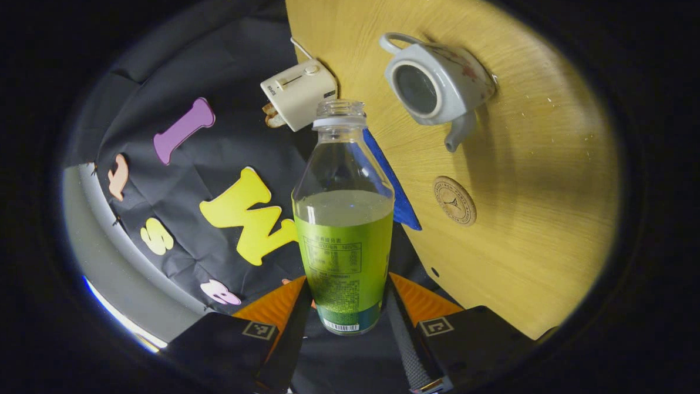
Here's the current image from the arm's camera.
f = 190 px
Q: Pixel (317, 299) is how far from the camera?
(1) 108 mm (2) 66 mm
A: 1
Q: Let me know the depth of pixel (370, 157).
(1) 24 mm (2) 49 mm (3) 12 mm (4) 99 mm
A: 4
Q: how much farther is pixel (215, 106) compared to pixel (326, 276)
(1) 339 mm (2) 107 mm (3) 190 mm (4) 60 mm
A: 1
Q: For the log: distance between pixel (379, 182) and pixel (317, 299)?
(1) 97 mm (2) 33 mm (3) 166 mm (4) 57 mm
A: 1
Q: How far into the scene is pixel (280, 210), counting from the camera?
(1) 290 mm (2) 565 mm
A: 2
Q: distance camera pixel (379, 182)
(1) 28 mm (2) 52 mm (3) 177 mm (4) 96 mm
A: 4
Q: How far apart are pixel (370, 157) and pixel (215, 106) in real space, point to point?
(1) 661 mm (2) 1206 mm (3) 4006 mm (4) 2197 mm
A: 1
